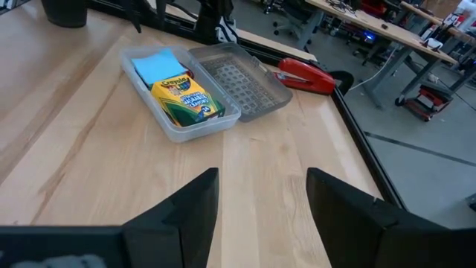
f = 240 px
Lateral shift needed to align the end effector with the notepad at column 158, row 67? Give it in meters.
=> Centering the tool tip on the notepad at column 158, row 67 calls for a sideways translation of 0.155 metres to the left.
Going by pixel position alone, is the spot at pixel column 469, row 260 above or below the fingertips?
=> The spot at pixel column 469, row 260 appears below the fingertips in the picture.
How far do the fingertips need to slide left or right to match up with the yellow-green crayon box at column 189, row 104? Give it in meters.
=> Seen from the wrist camera, the yellow-green crayon box at column 189, row 104 is offset from the fingertips by 0.086 metres to the left.
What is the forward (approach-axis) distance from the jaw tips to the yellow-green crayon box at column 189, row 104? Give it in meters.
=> Looking down the gripper's axis, the fingertips are behind the yellow-green crayon box at column 189, row 104 by 0.262 metres.
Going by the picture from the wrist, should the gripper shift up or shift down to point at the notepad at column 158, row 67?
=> Seen from the hand camera, aiming at the notepad at column 158, row 67 calls for a shift up.
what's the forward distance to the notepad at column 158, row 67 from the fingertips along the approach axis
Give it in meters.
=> The approach-axis offset between the TCP and the notepad at column 158, row 67 is 0.344 metres.
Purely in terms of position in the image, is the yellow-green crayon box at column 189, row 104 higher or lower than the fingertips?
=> The yellow-green crayon box at column 189, row 104 is higher in the image.
